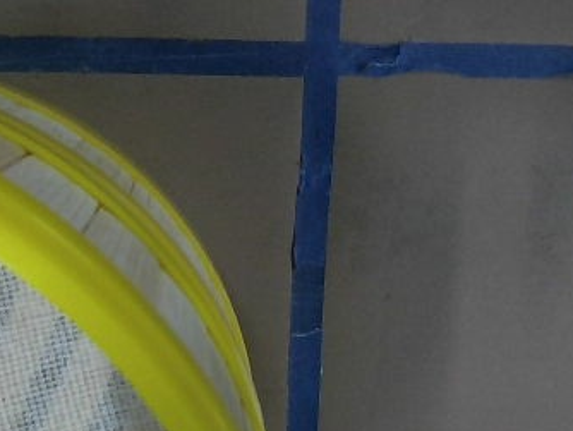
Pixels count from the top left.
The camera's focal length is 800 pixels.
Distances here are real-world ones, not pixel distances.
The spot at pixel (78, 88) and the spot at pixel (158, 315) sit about 0.119 m from each other.
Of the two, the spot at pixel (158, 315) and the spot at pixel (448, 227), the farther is the spot at pixel (448, 227).
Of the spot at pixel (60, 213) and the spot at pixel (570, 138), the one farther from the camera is the spot at pixel (570, 138).
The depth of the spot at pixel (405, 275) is 0.249 m.
